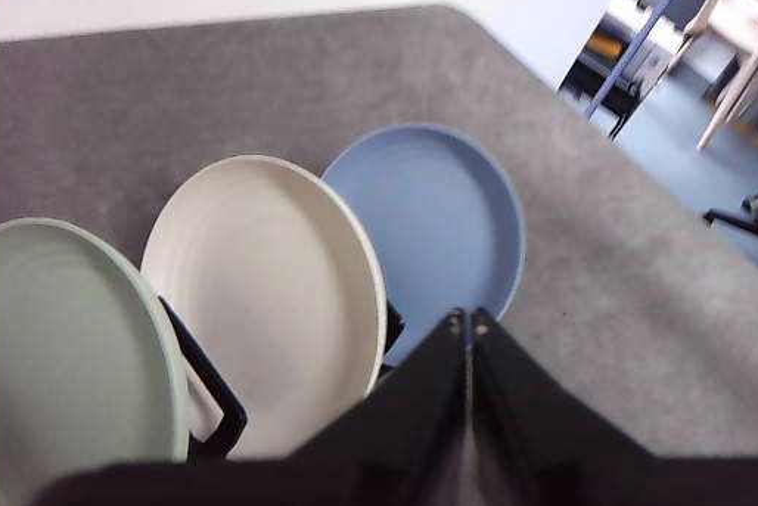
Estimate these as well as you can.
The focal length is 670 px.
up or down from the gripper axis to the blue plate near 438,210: down
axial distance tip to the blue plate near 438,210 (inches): 15.7
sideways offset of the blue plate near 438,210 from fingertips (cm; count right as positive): -2.5
